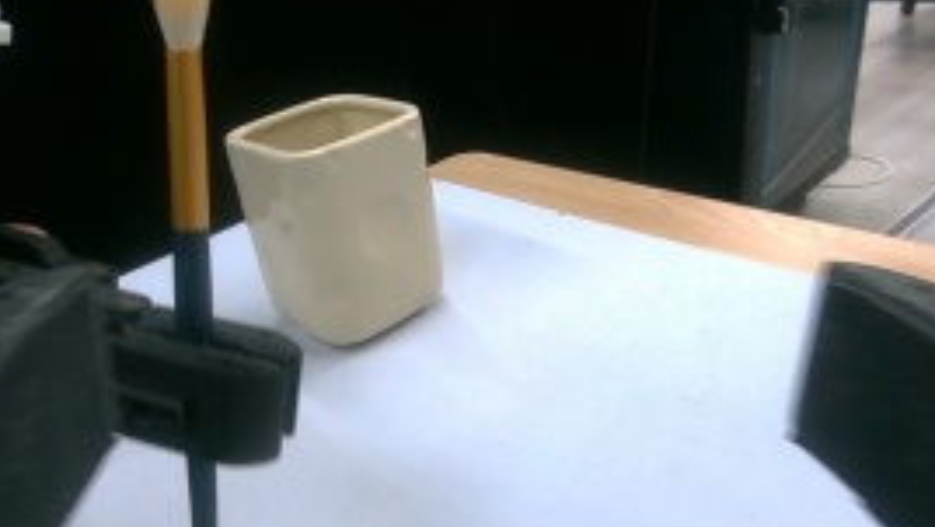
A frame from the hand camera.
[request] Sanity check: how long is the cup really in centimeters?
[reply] 13.2 cm
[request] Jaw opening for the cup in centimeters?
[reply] 9.3 cm
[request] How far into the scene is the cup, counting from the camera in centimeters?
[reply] 33.7 cm
